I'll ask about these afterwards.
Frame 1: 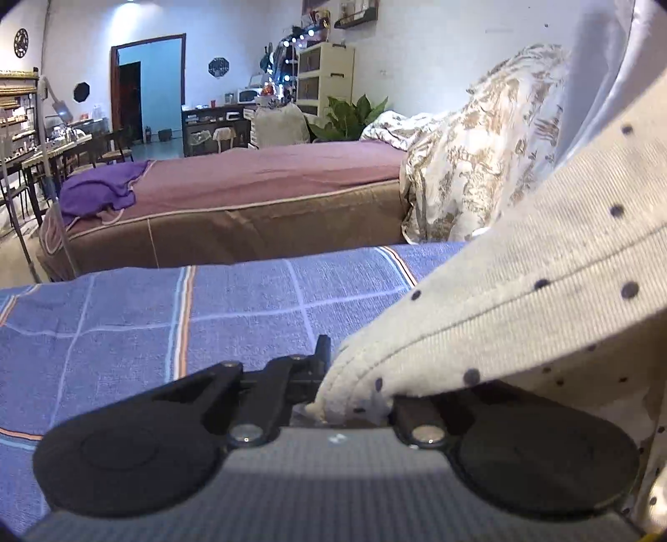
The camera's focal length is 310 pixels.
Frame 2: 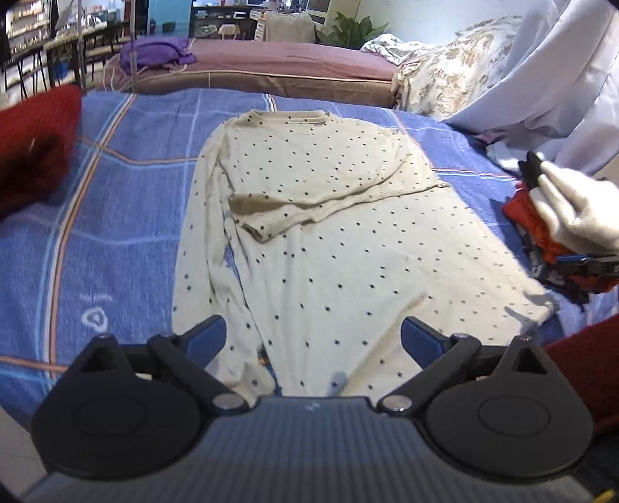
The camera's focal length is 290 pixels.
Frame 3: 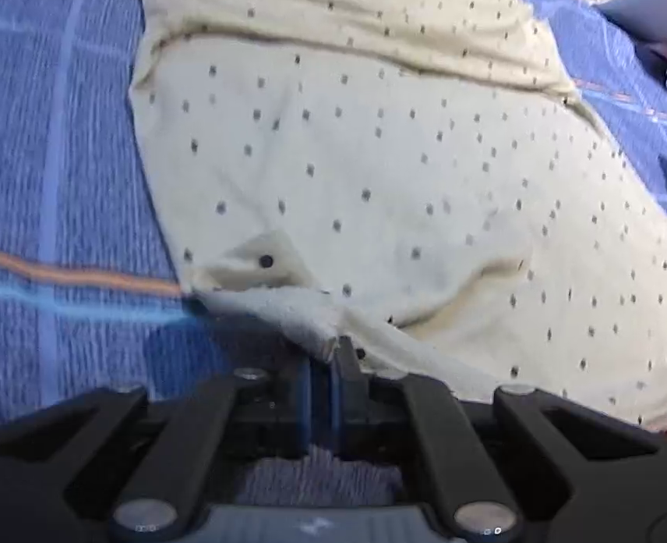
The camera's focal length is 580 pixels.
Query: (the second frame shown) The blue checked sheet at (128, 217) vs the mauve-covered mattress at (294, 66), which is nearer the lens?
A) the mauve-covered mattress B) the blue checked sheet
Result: B) the blue checked sheet
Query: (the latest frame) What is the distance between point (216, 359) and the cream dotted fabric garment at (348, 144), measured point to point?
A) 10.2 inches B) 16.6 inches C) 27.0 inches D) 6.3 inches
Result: D) 6.3 inches
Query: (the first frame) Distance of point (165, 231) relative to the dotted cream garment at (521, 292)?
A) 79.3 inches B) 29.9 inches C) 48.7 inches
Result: B) 29.9 inches
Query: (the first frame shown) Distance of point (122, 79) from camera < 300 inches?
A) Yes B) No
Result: A) Yes
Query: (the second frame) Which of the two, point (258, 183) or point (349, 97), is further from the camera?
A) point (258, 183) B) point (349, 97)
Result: B) point (349, 97)
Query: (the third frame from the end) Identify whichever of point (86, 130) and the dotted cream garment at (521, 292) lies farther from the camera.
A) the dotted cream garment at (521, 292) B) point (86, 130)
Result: B) point (86, 130)
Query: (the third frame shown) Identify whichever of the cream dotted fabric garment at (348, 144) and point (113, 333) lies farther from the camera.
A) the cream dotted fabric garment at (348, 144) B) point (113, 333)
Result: A) the cream dotted fabric garment at (348, 144)
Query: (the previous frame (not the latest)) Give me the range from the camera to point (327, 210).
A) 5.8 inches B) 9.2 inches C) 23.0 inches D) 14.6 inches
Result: D) 14.6 inches
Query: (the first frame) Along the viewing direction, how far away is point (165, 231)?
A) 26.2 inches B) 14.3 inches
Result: A) 26.2 inches
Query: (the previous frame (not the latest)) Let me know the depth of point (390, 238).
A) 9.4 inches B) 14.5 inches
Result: B) 14.5 inches
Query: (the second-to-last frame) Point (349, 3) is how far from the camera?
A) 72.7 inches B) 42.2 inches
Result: A) 72.7 inches
